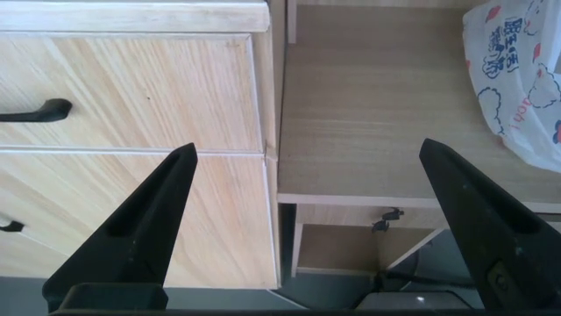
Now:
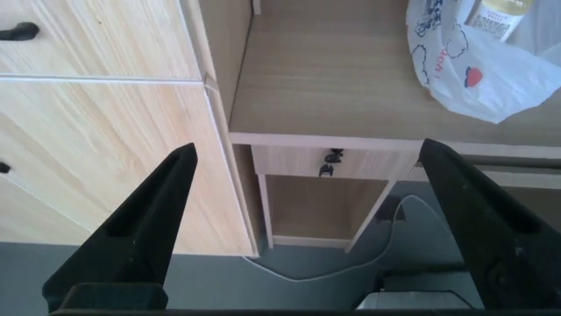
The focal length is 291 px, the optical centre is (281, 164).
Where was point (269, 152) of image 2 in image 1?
[316, 208]
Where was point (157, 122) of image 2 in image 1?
[199, 188]
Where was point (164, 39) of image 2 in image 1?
[226, 115]
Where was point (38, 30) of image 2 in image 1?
[71, 107]
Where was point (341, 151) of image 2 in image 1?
[401, 209]
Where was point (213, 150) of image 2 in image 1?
[258, 211]
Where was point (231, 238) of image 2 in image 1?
[257, 276]
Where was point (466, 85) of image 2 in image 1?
[556, 141]
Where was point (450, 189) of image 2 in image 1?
on the gripper
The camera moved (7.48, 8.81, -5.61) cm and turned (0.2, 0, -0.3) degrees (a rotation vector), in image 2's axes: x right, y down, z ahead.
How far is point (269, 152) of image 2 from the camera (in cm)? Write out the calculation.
Same point in image 1: (316, 208)
Lens distortion: small
Without the rotation = (316, 208) rotated by (-0.2, 0, 0.3) degrees = (316, 209)
Shift in y = 209 - 152 = 57 px
Pixels from centre = 209 - 164 = 45 px
Depth = (focal length × move down - pixels from centre × move ahead) / shift = (291 × 8.81 - 45 × (-5.61)) / 57 = (2563.71 - (-252.45)) / 57 = 2816.16 / 57 = 49.4 cm
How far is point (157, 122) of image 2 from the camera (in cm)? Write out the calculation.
Same point in image 1: (199, 188)
Lens distortion: small
Without the rotation = (199, 188) rotated by (-0.2, 0, 0.3) degrees = (199, 189)
Shift in y = 189 - 122 = 67 px
Pixels from centre = 189 - 164 = 25 px
Depth = (focal length × move down - pixels from centre × move ahead) / shift = (291 × 8.81 - 25 × (-5.61)) / 67 = (2563.71 - (-140.25)) / 67 = 2703.96 / 67 = 40.4 cm
